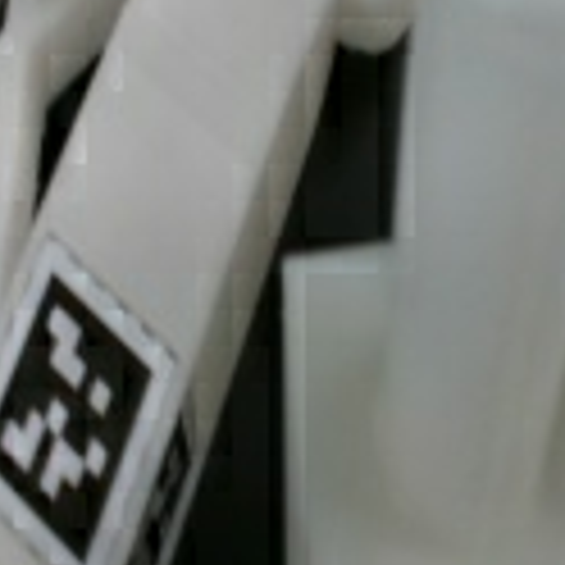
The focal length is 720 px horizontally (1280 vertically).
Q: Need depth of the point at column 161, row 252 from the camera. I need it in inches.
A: I'd say 4.6 inches.
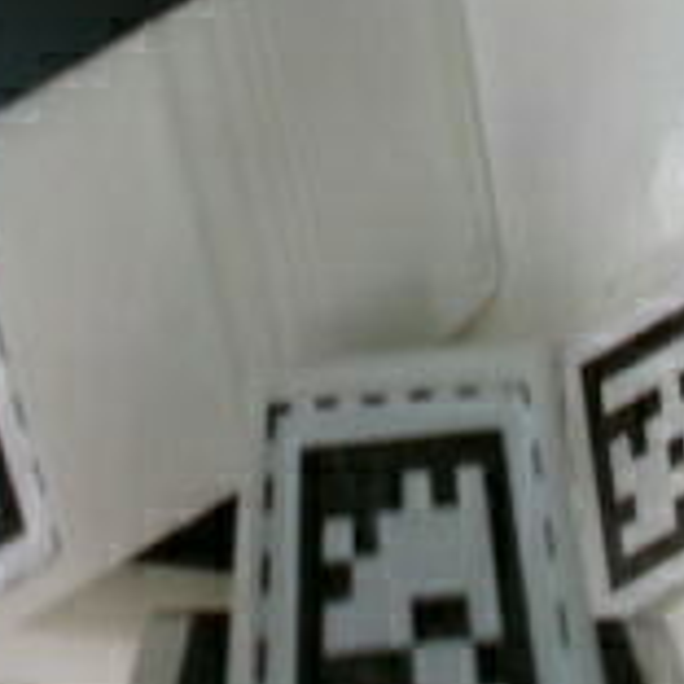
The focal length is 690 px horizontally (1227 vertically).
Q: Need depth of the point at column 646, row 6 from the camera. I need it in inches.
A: I'd say 3.2 inches.
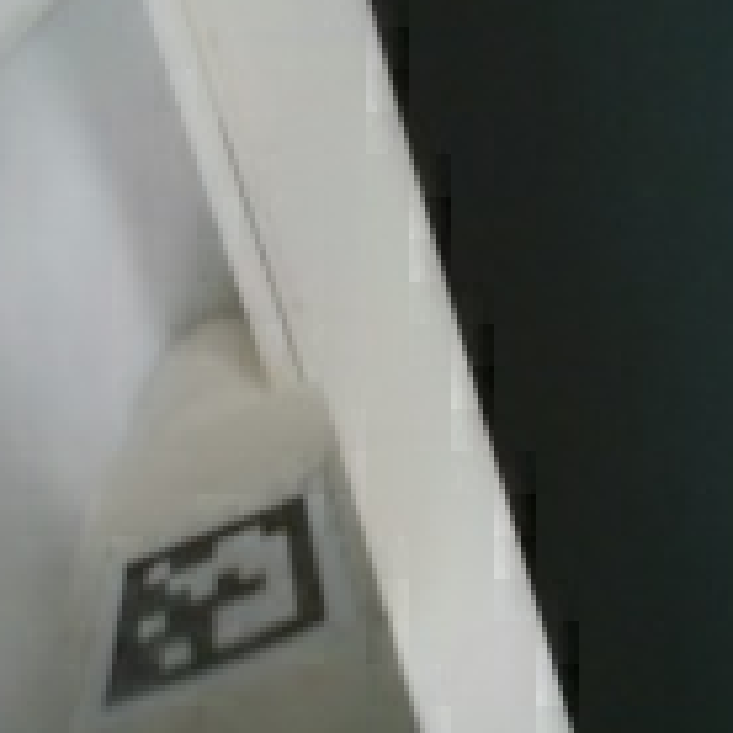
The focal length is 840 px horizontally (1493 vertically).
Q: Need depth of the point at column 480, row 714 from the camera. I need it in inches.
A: I'd say 4.9 inches.
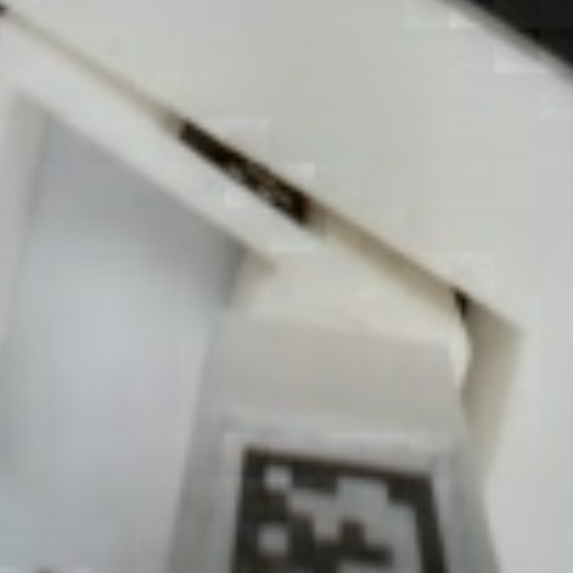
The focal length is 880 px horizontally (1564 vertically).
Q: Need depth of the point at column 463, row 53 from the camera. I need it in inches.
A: I'd say 4.4 inches.
